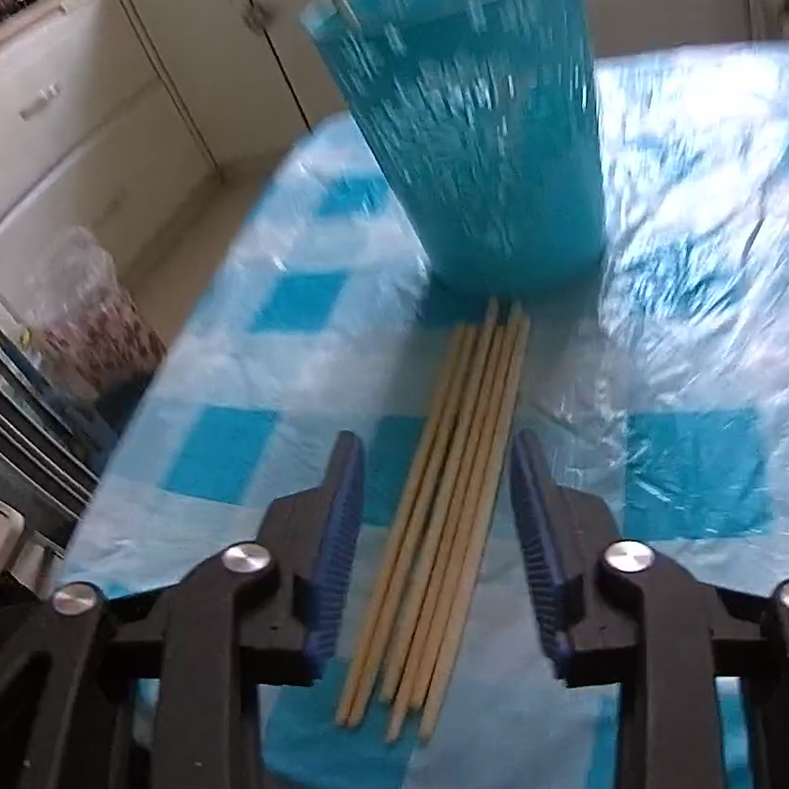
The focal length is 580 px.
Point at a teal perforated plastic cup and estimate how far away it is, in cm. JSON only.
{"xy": [462, 68], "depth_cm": 20.1}
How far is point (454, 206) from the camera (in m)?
0.25
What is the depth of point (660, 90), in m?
0.41
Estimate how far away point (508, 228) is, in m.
0.26
